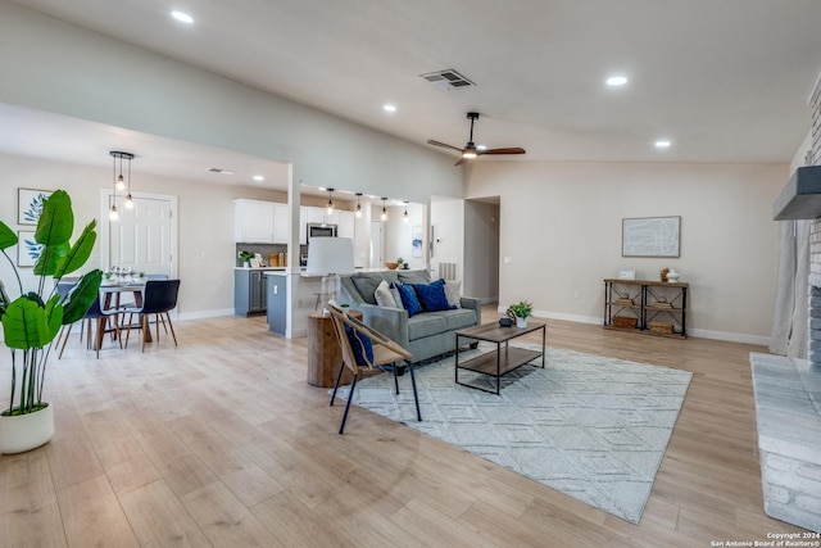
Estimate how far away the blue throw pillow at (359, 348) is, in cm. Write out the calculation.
Opposite edges: (348, 324), (362, 366)
Actual size ≈ 32.5 cm
Size in the image = sqrt((362 - 348)^2 + (366 - 324)^2) = 44 px
Focal length ≈ 390 px
Depth = focal length * actual size / size in the image = 390 * 32.5 / 44 = 288.1 cm
